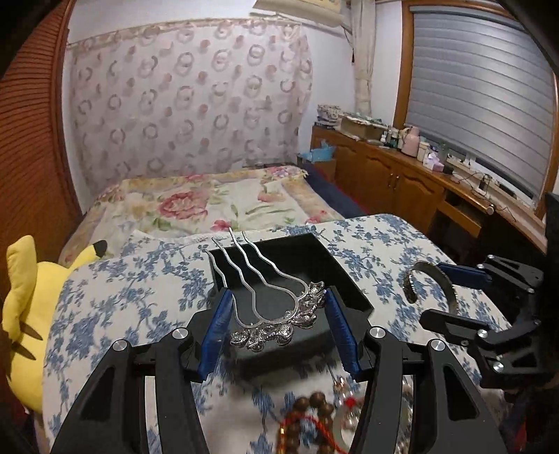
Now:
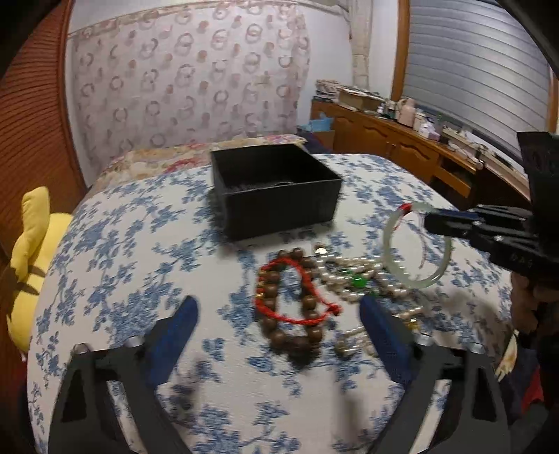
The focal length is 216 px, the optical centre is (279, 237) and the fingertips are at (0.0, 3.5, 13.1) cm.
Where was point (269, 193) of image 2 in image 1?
[288, 349]
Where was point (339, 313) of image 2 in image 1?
out of view
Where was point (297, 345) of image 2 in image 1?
out of view
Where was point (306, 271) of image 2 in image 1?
[325, 421]
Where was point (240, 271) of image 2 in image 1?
[257, 417]
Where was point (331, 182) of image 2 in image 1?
[361, 314]
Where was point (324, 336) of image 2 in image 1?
out of view
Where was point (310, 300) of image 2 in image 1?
[328, 449]
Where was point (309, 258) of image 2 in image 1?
[328, 404]
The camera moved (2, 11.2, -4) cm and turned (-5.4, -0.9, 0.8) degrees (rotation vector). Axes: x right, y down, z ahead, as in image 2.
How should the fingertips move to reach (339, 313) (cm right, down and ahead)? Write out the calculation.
Match in image 1: out of view, so can't triangulate
Depth ≈ 15.1 cm
Right of the camera ≈ 4.5 cm
Down from the camera ≈ 5.7 cm
From the fingertips = (right, down, depth) − fingertips = (4.5, 5.7, 15.1) − (0.0, 3.5, 13.1) = (4.5, 2.2, 2.0) cm
Would closing now pinch that exact spot? no
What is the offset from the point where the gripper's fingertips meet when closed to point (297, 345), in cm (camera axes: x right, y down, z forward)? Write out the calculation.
Match in image 1: out of view, so can't triangulate
Depth ≈ 13.0 cm
Right of the camera ≈ 1.2 cm
Down from the camera ≈ 7.2 cm
From the fingertips = (right, down, depth) − fingertips = (1.2, 7.2, 13.0) − (0.0, 3.5, 13.1) = (1.2, 3.7, -0.1) cm
Would closing now pinch that exact spot? no
